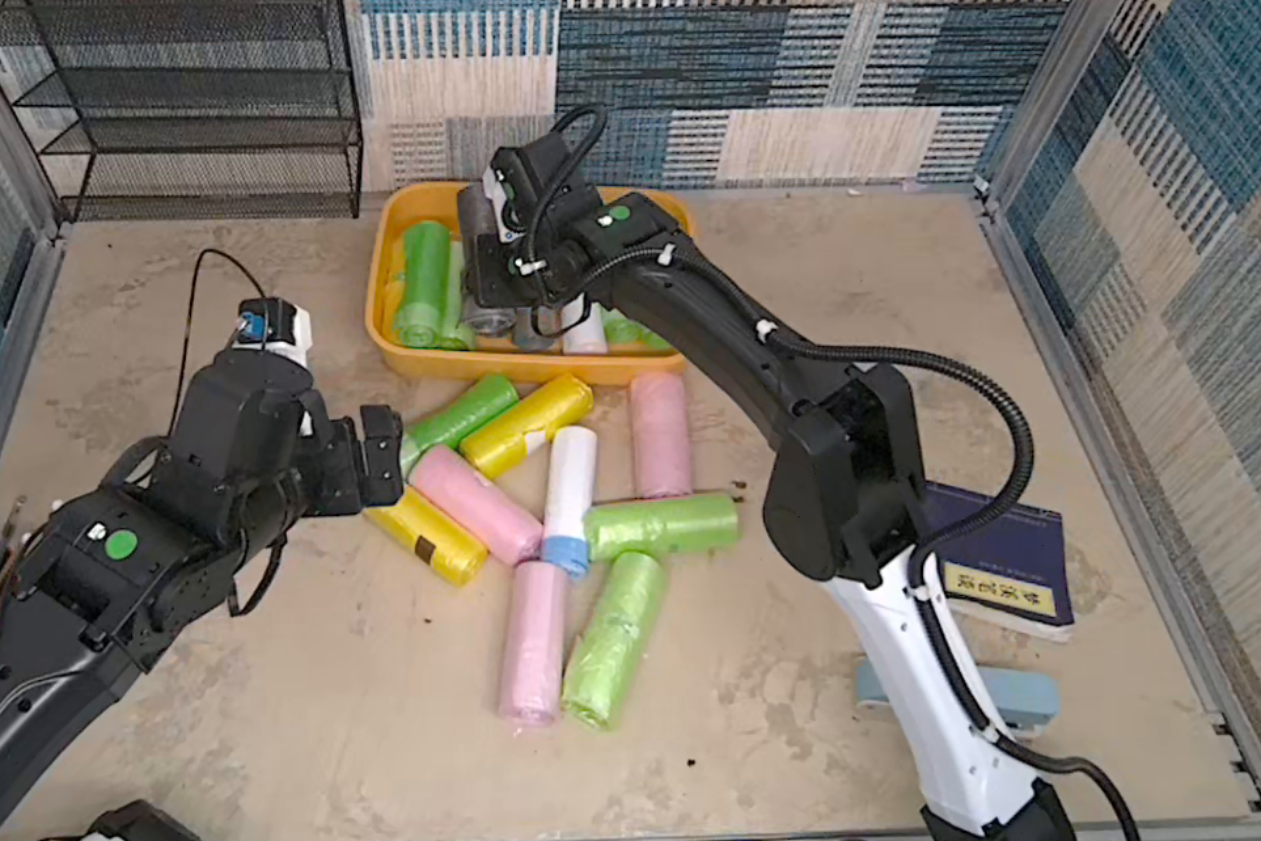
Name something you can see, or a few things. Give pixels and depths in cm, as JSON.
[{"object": "large yellow bag roll", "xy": [392, 282], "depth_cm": 109.4}, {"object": "black mesh shelf rack", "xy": [168, 59], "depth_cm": 111.3}, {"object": "pink roll", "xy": [536, 591], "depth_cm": 89.1}]
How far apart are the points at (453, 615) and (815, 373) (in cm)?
43.2
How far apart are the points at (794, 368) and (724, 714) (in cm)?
37.2
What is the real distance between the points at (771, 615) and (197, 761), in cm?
51.5
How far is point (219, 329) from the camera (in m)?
1.113
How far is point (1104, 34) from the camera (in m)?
1.056
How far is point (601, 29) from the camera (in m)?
1.097
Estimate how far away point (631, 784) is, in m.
0.814
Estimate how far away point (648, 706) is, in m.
0.854
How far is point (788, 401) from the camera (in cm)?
62.4
